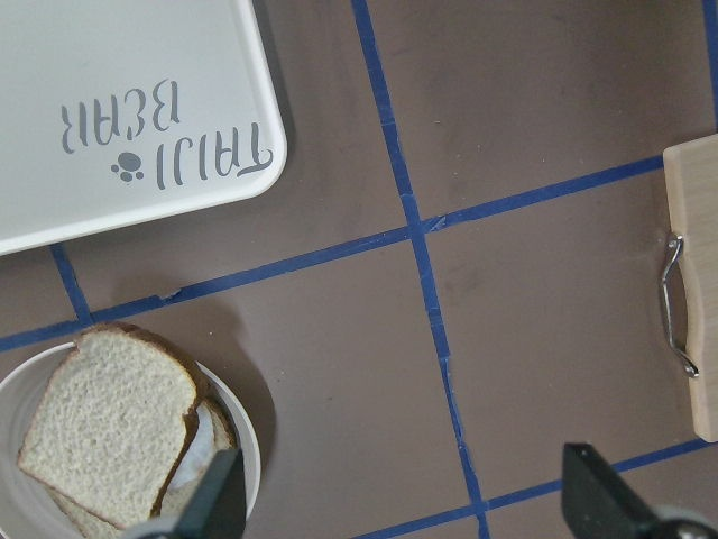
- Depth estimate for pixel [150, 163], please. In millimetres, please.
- 353 mm.
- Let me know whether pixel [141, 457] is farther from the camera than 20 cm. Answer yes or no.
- Yes.
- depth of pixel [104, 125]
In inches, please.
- 13.6 in.
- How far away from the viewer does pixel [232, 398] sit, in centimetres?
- 36.7 cm.
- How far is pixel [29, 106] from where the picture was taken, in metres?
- 0.339 m.
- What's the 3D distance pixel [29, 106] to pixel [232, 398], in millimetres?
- 236 mm.
